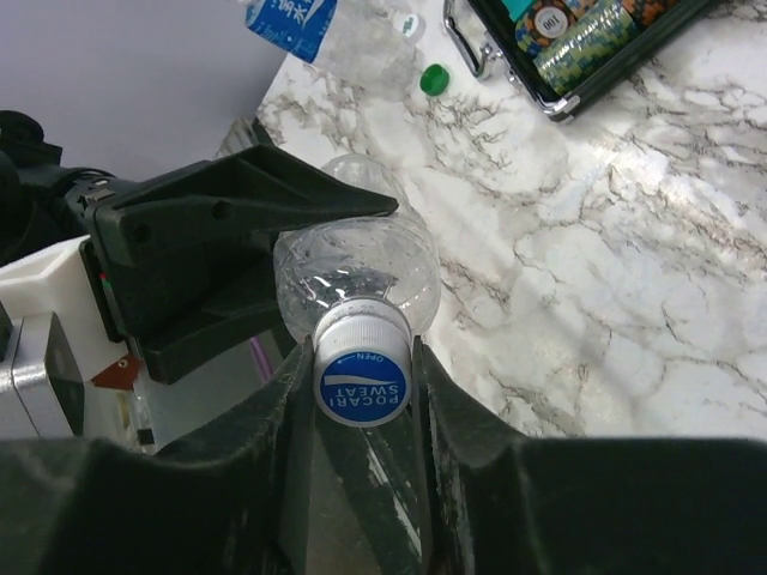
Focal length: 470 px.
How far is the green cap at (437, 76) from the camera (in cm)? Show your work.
Physical size ≈ 3.0 cm
Opposite edges: (423, 91), (445, 69)
Size in pixels = √((445 − 423)² + (91 − 69)²) = 31 px
Depth = focal length × physical size / size in pixels = 470 × 3.0 / 31 = 45.5 cm
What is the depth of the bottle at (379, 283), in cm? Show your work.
Physical size ≈ 6.6 cm
Opposite edges: (285, 321), (436, 260)
Size in pixels = √((436 − 285)² + (321 − 260)²) = 163 px
Depth = focal length × physical size / size in pixels = 470 × 6.6 / 163 = 19.0 cm
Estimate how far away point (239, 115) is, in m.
0.769
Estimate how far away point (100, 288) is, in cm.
19.1
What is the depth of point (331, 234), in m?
0.192
